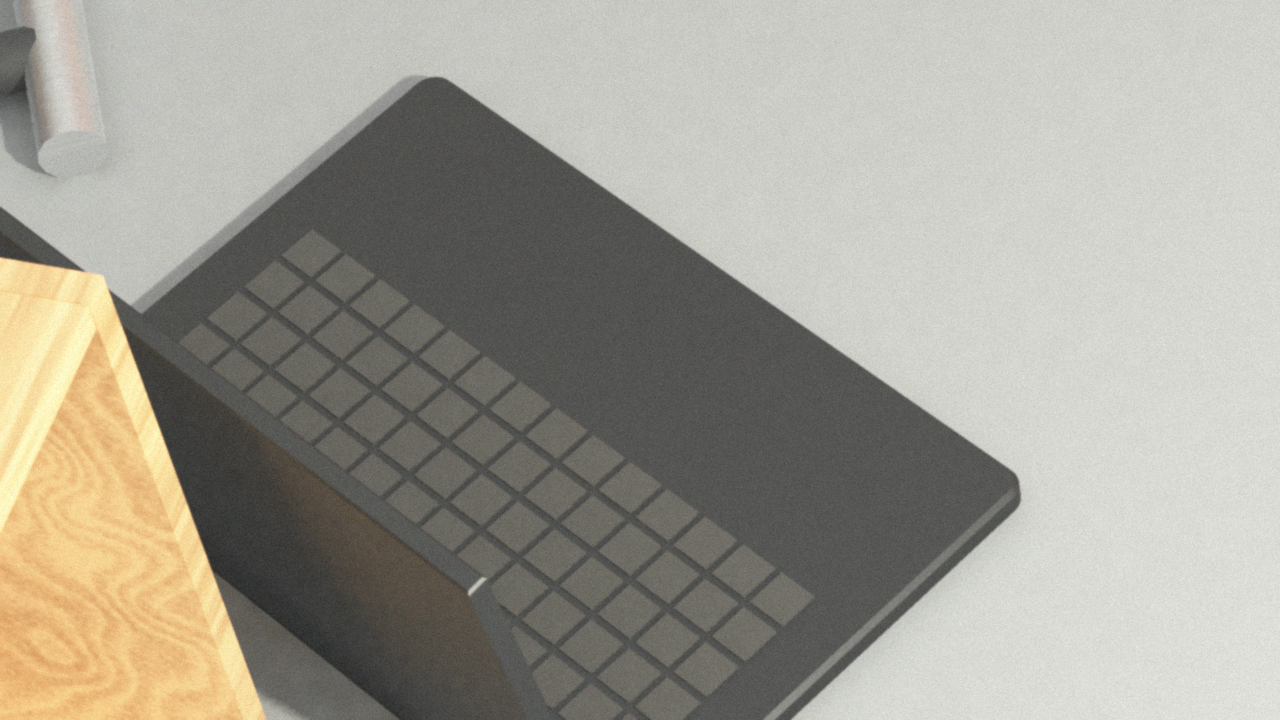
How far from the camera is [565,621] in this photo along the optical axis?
1740mm

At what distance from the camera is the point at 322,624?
67.51 inches

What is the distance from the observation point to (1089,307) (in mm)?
1807

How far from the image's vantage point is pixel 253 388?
1.82 meters

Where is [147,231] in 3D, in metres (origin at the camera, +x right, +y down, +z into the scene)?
(-0.187, -0.049, 1.895)

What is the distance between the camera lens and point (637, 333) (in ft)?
5.95

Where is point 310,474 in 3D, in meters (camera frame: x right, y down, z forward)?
(-0.103, 0.036, 1.561)

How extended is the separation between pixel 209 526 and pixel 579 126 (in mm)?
252

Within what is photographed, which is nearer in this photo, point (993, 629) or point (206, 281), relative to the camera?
point (993, 629)

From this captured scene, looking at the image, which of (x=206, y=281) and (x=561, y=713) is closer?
(x=561, y=713)

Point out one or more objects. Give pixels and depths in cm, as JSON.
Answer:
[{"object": "laptop", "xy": [536, 442], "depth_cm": 179.0}]

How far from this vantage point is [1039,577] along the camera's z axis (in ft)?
5.70

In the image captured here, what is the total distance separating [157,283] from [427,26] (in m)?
0.15

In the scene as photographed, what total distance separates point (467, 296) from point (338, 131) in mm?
112

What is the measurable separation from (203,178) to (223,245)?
4.6 centimetres

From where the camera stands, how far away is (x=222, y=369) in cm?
183.1

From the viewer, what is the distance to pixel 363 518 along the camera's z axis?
1551 mm
